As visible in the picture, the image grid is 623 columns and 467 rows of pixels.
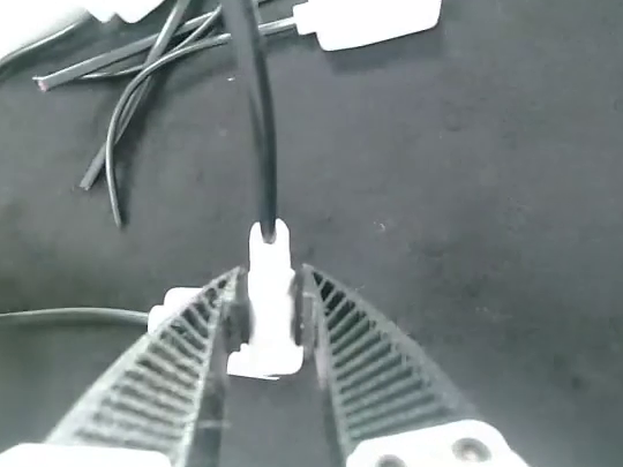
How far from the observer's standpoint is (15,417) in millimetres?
209

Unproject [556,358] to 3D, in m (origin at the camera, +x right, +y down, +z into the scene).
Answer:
(0.087, 0.044, 0.190)

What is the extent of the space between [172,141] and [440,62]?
0.113 metres

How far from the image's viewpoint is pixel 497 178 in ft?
0.655

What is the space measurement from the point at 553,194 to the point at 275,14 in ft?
0.434

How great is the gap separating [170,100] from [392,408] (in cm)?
17.2

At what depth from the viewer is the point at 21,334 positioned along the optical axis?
213 mm

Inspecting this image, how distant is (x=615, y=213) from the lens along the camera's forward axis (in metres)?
0.193

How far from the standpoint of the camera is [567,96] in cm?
20.0

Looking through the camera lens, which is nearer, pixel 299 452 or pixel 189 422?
pixel 189 422

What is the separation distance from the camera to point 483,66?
8.07 inches

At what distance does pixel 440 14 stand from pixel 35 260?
0.193m

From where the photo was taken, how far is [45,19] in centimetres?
21.1

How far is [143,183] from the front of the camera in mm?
216

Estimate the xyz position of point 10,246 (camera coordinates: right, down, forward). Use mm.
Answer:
(-126, 5, 219)

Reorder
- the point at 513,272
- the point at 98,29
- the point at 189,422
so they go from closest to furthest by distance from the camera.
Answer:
the point at 189,422
the point at 513,272
the point at 98,29

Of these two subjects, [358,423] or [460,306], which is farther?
[460,306]
